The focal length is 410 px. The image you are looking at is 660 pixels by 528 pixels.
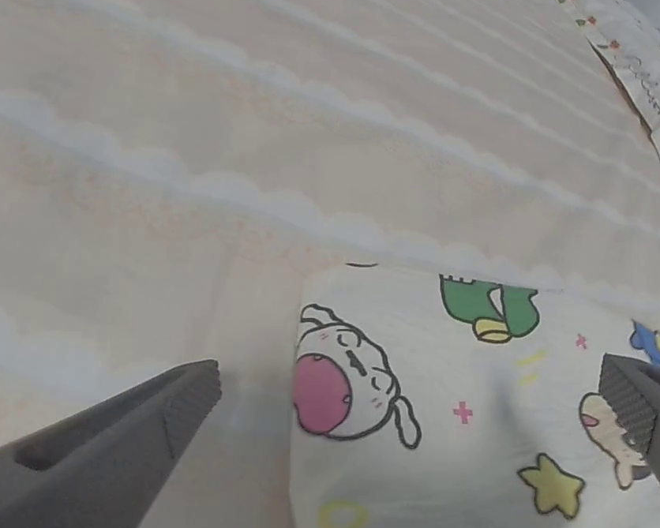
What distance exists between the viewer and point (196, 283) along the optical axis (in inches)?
5.50

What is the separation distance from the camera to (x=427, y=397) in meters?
0.123

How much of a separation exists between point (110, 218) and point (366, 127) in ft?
0.434

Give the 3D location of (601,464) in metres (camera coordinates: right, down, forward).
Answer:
(0.085, 0.072, 0.115)

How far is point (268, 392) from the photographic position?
0.133 m

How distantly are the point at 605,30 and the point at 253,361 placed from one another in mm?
794

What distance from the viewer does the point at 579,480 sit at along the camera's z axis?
0.108 metres

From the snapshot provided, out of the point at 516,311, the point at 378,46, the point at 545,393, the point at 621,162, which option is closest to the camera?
the point at 545,393

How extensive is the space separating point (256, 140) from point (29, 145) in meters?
0.091

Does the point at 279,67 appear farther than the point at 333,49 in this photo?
No

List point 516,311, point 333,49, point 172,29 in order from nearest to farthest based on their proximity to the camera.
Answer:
point 516,311 → point 172,29 → point 333,49

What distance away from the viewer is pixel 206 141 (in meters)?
0.165

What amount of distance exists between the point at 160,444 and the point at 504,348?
0.378 feet

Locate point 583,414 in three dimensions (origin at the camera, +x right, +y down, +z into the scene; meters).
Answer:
(0.087, 0.059, 0.130)

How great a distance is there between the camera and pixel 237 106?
0.179 m

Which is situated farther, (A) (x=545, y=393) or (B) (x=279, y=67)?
(B) (x=279, y=67)

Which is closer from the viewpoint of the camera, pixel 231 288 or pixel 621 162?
pixel 231 288

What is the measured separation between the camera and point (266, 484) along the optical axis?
0.119m

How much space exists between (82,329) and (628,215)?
375 mm

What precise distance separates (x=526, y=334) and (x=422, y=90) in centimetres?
17.5

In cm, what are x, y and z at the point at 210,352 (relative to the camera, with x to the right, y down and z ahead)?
(-3.8, 2.8, 13.2)

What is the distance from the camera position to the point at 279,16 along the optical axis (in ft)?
0.735

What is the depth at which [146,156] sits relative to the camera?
151mm
